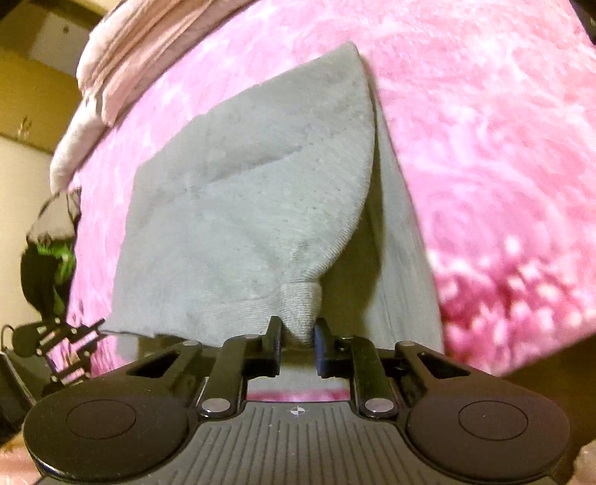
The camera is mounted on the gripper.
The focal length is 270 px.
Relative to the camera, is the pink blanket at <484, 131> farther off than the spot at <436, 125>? no
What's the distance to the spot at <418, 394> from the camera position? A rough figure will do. approx. 6cm
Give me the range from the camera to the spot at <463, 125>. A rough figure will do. approx. 19cm
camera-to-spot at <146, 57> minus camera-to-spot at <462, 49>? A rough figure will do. approx. 35cm
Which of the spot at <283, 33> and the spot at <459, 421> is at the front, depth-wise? the spot at <459, 421>
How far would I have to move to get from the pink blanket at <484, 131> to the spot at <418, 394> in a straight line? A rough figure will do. approx. 23cm
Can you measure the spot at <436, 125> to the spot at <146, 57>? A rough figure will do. approx. 74cm
